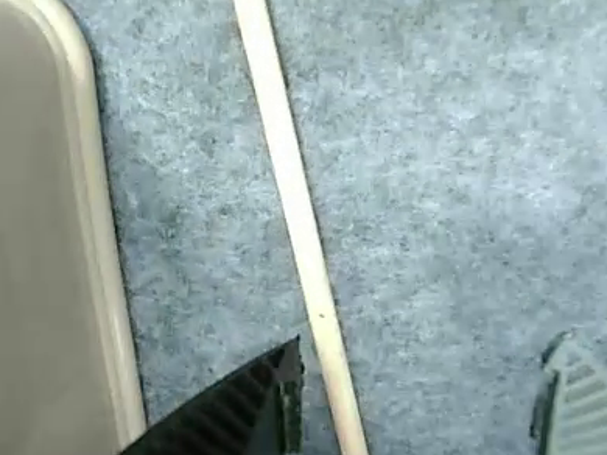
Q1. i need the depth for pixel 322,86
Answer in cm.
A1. approximately 13.0 cm

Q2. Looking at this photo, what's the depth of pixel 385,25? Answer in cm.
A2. approximately 12.7 cm

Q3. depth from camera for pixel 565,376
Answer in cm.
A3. approximately 11.2 cm

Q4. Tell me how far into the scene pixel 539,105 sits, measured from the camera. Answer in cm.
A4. approximately 12.8 cm

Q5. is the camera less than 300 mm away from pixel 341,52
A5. yes

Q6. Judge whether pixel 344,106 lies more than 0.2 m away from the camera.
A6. no

